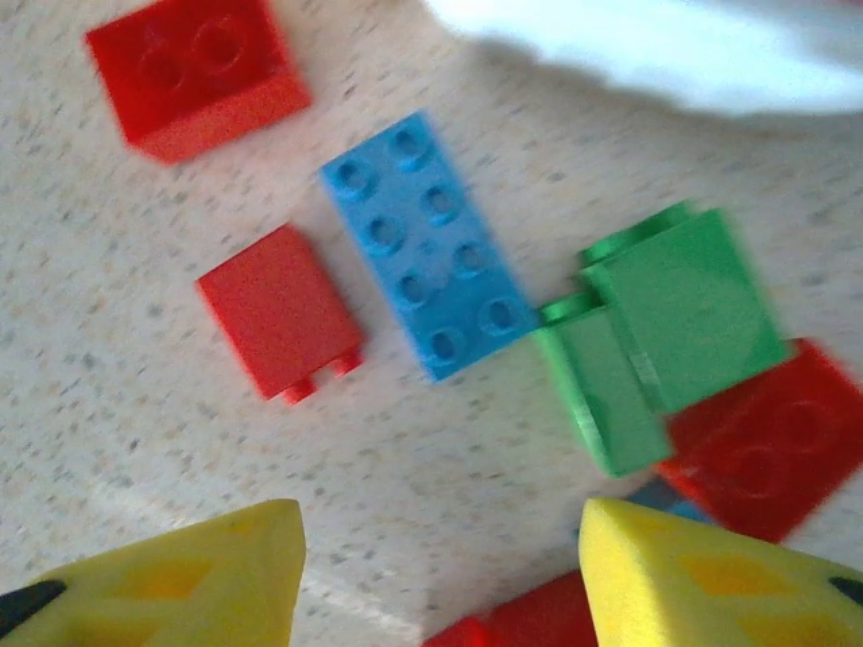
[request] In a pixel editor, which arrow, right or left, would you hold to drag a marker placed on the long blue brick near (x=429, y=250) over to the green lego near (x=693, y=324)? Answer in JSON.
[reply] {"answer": "right"}
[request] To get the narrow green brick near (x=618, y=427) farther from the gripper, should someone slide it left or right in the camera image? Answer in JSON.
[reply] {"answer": "right"}
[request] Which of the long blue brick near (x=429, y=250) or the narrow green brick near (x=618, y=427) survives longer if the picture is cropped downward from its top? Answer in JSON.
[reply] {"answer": "the narrow green brick"}
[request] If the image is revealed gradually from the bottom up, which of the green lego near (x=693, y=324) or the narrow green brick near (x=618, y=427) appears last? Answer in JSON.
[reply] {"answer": "the green lego"}
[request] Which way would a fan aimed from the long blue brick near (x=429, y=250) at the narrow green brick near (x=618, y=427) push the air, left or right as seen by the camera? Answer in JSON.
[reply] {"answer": "right"}
